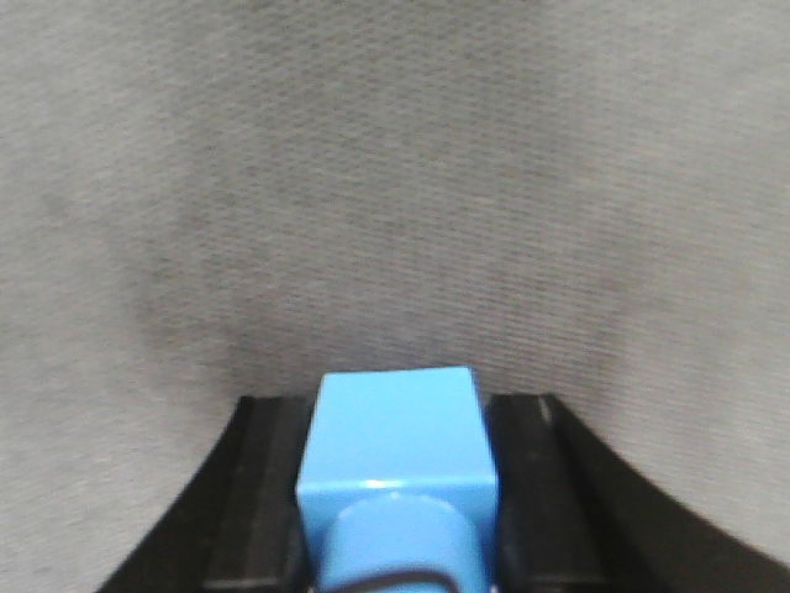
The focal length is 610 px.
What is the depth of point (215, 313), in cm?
12.7
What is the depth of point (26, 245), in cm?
12.2
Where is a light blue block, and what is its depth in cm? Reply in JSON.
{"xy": [393, 433], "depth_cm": 9.3}
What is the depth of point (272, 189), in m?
0.119
